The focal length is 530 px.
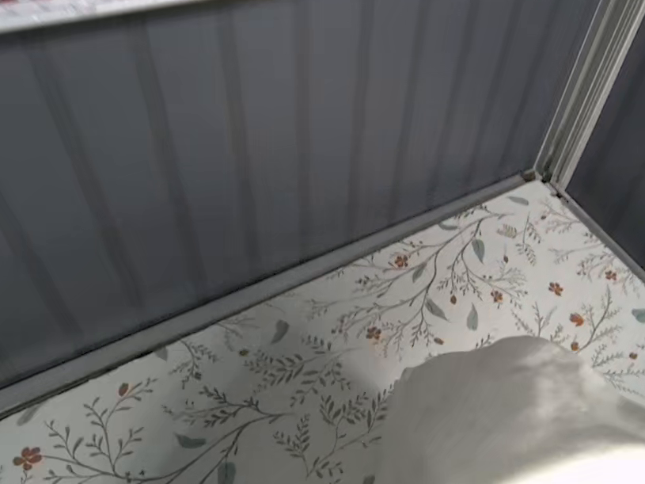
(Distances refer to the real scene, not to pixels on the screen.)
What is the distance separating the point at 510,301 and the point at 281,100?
305mm

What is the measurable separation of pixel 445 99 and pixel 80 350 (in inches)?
16.51

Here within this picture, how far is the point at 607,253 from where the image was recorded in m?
0.590

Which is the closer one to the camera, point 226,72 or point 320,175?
point 226,72

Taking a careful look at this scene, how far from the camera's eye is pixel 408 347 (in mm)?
518

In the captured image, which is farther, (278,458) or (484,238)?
(484,238)

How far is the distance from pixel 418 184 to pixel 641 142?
0.268 m

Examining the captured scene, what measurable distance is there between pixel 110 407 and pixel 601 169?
1.981ft

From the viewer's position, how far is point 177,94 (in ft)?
1.325

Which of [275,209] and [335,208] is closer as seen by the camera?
[275,209]

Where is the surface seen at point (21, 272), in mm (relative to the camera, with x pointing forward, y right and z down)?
(449, -225, 22)

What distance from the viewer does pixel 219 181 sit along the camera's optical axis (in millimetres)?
473

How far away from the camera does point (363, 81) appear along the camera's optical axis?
470 millimetres

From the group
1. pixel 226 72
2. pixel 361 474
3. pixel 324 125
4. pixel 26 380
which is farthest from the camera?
pixel 26 380

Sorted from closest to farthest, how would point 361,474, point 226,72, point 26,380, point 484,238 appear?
point 226,72
point 361,474
point 26,380
point 484,238

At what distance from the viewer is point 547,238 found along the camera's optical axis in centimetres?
60.3

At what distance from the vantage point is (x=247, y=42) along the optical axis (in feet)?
1.307

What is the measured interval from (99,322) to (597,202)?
23.63 inches

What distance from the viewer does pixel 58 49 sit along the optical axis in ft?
1.148

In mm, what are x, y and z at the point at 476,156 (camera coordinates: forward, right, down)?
(628, 189, -97)

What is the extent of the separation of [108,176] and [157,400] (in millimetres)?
186

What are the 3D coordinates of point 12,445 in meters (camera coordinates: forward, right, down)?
(0.466, -0.242, 0.152)

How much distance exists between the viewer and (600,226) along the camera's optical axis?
0.679 meters
